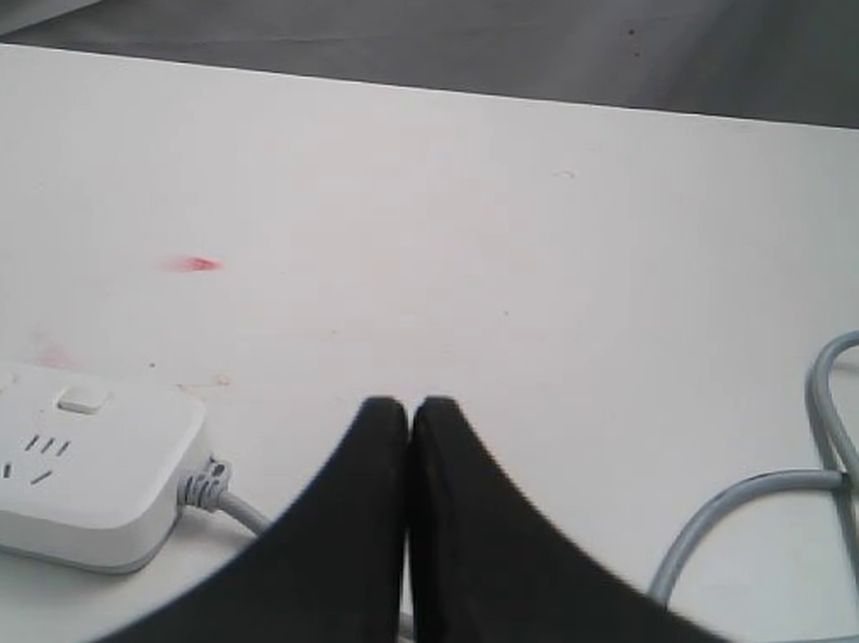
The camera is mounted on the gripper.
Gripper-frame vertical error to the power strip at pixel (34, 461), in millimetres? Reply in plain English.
The gripper should go 99 mm down.
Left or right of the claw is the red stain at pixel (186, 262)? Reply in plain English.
Left, judging by the image.
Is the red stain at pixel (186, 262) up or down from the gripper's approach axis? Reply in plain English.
The gripper should go down.
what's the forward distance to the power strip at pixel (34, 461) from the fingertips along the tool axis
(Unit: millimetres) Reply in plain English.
Approximately 165 mm.
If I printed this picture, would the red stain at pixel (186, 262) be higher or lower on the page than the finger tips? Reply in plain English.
The red stain at pixel (186, 262) is higher in the picture.
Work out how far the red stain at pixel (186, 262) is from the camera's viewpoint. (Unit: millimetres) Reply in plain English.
472 mm or so.
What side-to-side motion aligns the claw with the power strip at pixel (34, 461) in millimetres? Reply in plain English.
Best guess: 131 mm left.
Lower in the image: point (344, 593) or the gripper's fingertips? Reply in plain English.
In the image, point (344, 593) appears lower than the gripper's fingertips.
